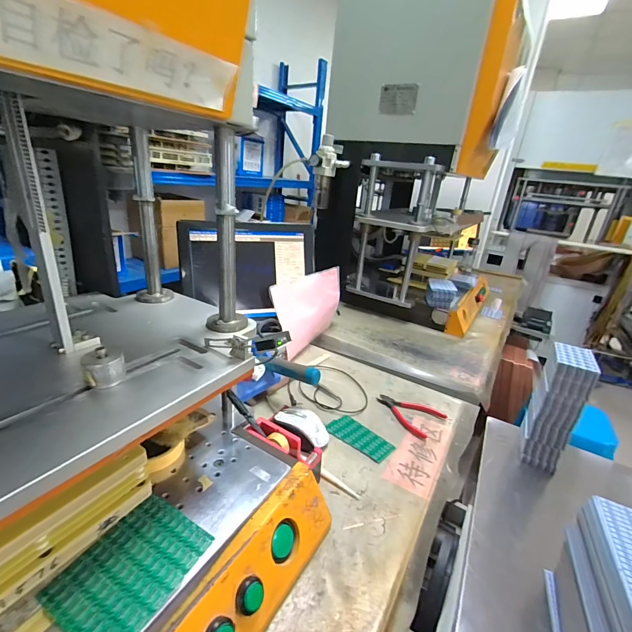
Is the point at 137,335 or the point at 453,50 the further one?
the point at 453,50

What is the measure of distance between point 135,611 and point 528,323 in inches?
76.79

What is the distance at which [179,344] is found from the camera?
453 millimetres

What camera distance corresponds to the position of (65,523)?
0.304m

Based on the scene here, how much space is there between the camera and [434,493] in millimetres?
557

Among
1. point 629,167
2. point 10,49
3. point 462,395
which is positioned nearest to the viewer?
point 10,49

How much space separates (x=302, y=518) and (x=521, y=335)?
173.0 cm

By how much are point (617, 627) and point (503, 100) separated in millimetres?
1166

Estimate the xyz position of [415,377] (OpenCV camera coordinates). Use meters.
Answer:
(0.272, 0.168, 0.926)

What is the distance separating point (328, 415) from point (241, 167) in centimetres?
191.5

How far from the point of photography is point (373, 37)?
3.322 feet

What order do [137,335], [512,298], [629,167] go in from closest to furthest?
1. [137,335]
2. [512,298]
3. [629,167]

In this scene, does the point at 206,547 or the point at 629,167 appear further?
the point at 629,167

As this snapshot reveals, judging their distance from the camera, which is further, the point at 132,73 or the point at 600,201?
the point at 600,201

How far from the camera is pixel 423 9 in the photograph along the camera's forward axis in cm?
93.1

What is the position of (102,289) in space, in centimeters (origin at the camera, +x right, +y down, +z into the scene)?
(-38.4, -4.7, 60.9)

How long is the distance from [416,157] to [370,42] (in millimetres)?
368

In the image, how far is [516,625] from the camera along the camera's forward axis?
1.670 ft

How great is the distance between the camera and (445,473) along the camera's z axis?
0.605 metres

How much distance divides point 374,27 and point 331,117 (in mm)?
260

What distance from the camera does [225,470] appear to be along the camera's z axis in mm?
465

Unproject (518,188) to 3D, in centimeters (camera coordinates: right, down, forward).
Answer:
(146.2, -91.7, 244.3)

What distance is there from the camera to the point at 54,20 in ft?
0.657
